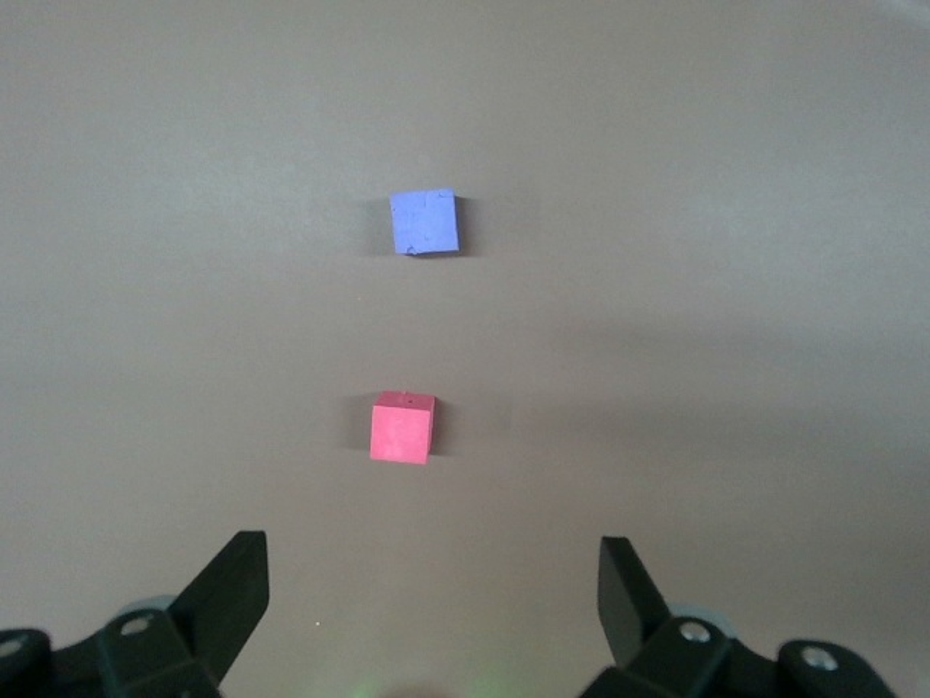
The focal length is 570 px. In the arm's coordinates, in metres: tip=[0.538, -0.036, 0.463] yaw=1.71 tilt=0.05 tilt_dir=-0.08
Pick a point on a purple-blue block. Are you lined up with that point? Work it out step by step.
Purple-blue block: at (425, 214)
Where the gripper would land: (465, 353)
Error right in the picture ≈ -0.036 m
Error up in the picture ≈ 0.145 m
Picture right, in the arm's axes = (cos(yaw), sin(yaw)) = (cos(1.71), sin(1.71)) = (-0.139, 0.990)
Picture up, in the arm's axes = (-sin(yaw), cos(yaw)) = (-0.990, -0.139)
Move = error right × picture right + error up × picture up = -0.036 × (-0.139, 0.990) + 0.145 × (-0.990, -0.139) = (-0.139, -0.056) m
Goal = tip + move = (0.538, -0.036) + (-0.139, -0.056) = (0.399, -0.092) m
Length of the move = √((-0.139)² + (-0.056)²) = 0.150 m
Lined up (within 0.02 m)? 0.150 ≥ 0.02, so no
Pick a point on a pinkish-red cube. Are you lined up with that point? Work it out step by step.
Pinkish-red cube: at (401, 415)
Where the gripper would land: (465, 353)
Error right in the picture ≈ -0.065 m
Error up in the picture ≈ -0.056 m
Picture right, in the arm's axes = (cos(yaw), sin(yaw)) = (cos(1.71), sin(1.71)) = (-0.139, 0.990)
Picture up, in the arm's axes = (-sin(yaw), cos(yaw)) = (-0.990, -0.139)
Move = error right × picture right + error up × picture up = -0.065 × (-0.139, 0.990) + (-0.056) × (-0.990, -0.139) = (0.064, -0.057) m
Goal = tip + move = (0.538, -0.036) + (0.064, -0.057) = (0.602, -0.093) m
Length of the move = √(0.064² + (-0.057)²) = 0.086 m
Lined up (within 0.02 m)? 0.086 ≥ 0.02, so no
